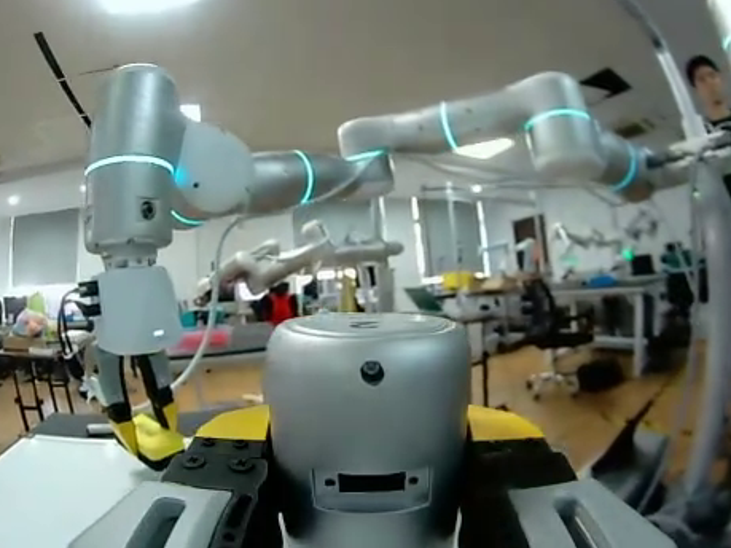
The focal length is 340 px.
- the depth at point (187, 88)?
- I'd say 216.9 cm.
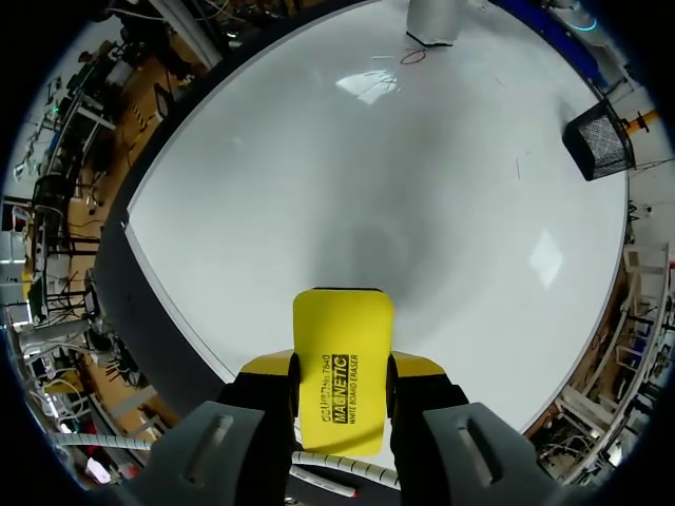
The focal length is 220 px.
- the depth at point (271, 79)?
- I'd say 17.0 cm.
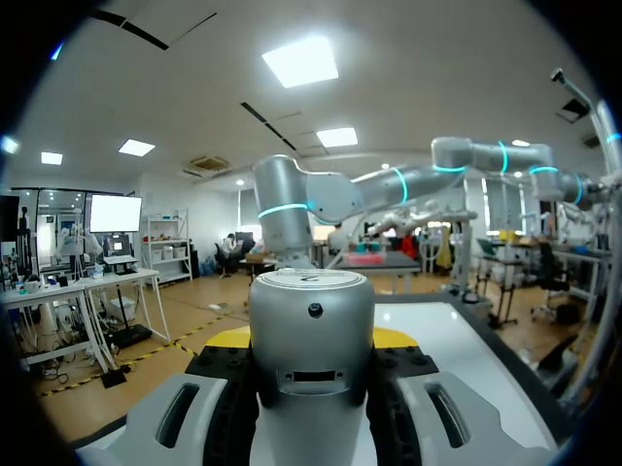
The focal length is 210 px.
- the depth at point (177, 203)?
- I'd say 415.0 cm.
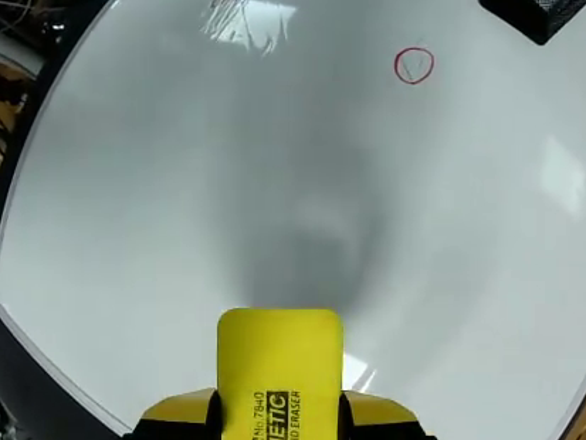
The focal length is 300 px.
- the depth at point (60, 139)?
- I'd say 20.5 cm.
